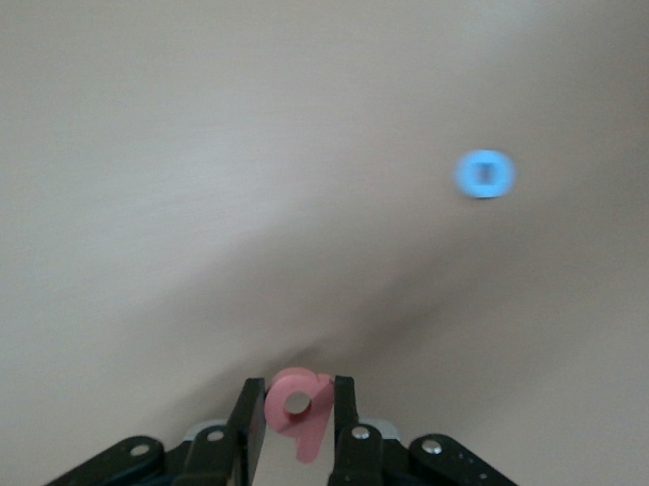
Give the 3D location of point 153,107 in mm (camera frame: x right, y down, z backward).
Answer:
(-80, -64, -193)

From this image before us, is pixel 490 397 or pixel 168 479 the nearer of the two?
pixel 168 479

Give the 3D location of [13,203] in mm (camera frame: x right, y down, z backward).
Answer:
(-142, -18, -186)

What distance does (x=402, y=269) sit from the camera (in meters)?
0.210

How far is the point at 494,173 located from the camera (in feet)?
0.685

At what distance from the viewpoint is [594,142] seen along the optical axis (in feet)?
0.731

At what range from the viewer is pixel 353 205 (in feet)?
0.678

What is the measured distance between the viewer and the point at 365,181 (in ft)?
0.679

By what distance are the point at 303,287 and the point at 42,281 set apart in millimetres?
121

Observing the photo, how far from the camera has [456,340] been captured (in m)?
0.214

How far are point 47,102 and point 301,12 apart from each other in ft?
0.413

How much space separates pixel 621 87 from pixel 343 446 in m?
0.239

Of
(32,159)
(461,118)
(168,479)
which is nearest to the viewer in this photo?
(168,479)

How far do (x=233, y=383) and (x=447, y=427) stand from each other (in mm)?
113

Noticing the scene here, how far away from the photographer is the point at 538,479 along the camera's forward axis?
0.726 ft

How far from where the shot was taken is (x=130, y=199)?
19.3 centimetres

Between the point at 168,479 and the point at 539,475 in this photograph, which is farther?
the point at 539,475

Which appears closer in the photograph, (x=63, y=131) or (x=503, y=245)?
(x=63, y=131)

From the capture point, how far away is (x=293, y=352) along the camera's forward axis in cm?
20.4

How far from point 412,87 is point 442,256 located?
3.43 inches

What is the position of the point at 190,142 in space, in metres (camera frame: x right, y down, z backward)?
(-0.064, -0.048, -0.196)

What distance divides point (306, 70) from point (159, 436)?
0.191m

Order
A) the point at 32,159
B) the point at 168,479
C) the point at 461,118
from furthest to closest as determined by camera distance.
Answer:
the point at 461,118, the point at 32,159, the point at 168,479
